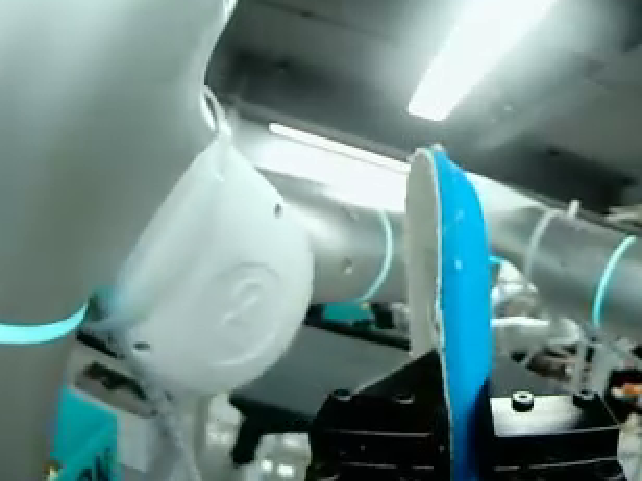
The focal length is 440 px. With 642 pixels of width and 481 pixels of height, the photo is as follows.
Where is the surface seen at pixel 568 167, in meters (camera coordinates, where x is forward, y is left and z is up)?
(4.111, -2.598, 0.766)

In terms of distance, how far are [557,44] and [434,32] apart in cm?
91.0

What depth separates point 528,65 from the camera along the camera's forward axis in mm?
2724

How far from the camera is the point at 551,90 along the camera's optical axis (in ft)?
8.994

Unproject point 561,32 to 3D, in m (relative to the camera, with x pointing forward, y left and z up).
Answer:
(2.256, -1.456, 1.333)

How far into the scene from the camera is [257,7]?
3436 mm

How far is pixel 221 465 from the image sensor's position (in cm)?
147.8

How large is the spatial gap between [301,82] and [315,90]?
0.194m

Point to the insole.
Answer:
(447, 313)

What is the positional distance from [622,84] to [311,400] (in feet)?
8.641

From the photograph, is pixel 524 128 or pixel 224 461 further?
pixel 524 128

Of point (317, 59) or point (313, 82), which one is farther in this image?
point (313, 82)

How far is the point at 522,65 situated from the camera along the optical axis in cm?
277.8

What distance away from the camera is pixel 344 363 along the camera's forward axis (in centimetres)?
194.1

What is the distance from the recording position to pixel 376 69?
3758 millimetres

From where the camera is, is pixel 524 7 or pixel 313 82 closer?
pixel 524 7

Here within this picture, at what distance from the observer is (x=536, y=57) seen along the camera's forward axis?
259.0 cm

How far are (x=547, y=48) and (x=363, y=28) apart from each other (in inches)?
56.68
